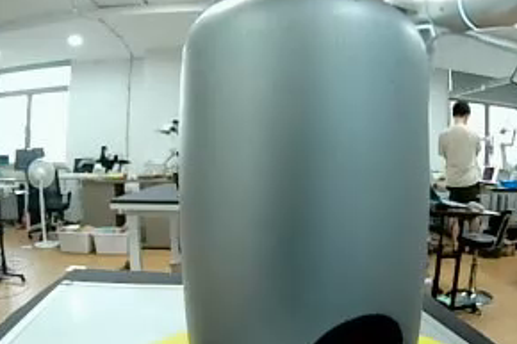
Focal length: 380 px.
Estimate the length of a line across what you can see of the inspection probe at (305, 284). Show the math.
True size ≈ 5.2 cm
Endpoints: (184, 284), (421, 284)
Size in pixels = 421 − 184 = 237 px
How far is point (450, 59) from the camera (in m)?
4.619
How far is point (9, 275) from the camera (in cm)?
236.6
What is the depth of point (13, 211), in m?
4.387
